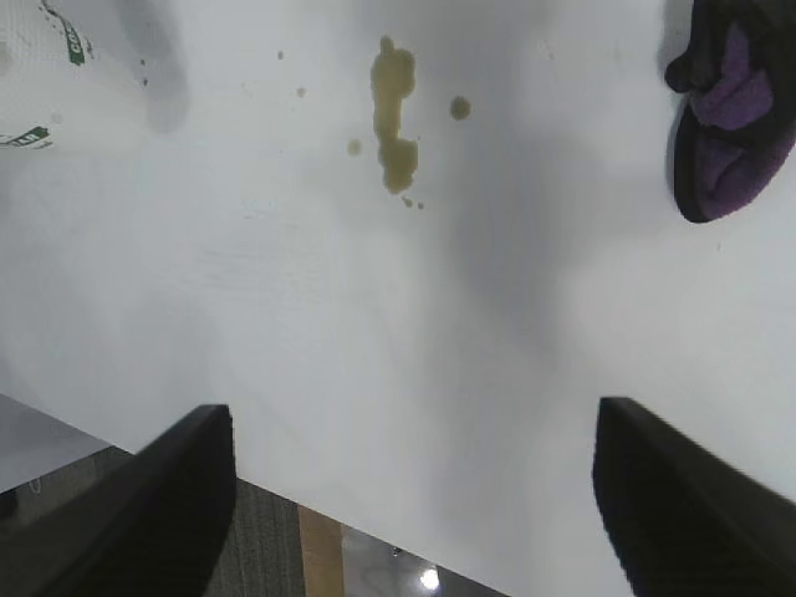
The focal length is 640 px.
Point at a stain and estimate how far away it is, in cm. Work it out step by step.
Pixel: (391, 74)
Endpoints: (392, 41), (396, 193)
Size in pixels = √((396 − 392)² + (193 − 41)²) = 152 px
Real size ≈ 8.3 cm
Depth = focal length × real size ÷ size in pixels = 640 × 8.3 ÷ 152 = 34.9 cm
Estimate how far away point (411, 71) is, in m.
0.35
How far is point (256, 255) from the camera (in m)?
0.45
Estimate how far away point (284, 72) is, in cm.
40.3
